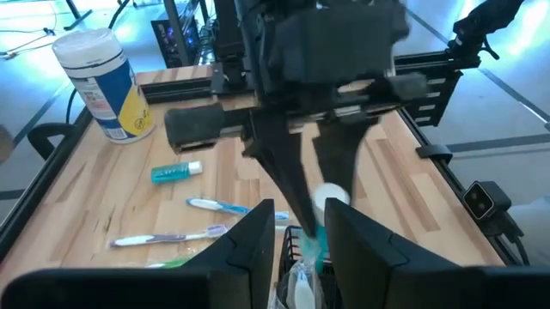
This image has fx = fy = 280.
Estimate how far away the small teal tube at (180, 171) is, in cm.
50.0
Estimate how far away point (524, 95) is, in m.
2.059
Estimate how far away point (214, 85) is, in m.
0.703
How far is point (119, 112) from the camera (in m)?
0.552
